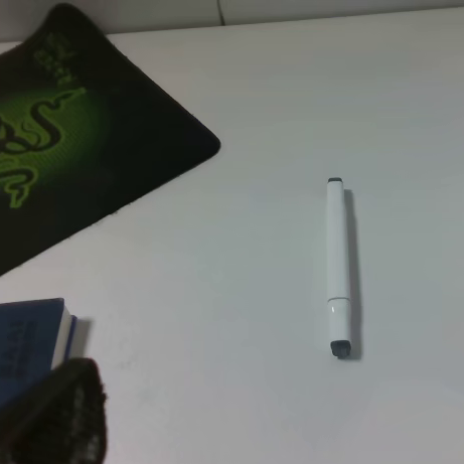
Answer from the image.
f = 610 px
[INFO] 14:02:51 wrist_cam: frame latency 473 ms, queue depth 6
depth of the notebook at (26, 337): The depth at the notebook at (26, 337) is 15.9 inches.
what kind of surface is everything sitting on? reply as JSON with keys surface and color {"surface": "tabletop", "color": "white"}
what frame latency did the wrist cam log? The wrist cam logged a frame latency of 473 ms.
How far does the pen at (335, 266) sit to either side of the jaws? For the fingers to line up with the pen at (335, 266), the hand should shift 0.8 inches right.
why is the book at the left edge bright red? The book at the left edge isn't red, its cover is dark blue.
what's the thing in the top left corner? It's a black mouse pad with a green logo on it.
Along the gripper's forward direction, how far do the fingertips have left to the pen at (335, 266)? In the pointing direction, the distance still to close between the jaws and the pen at (335, 266) is 11.7 inches.
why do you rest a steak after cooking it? Resting lets the juices settle back into the meat so fewer run out when you cut it.
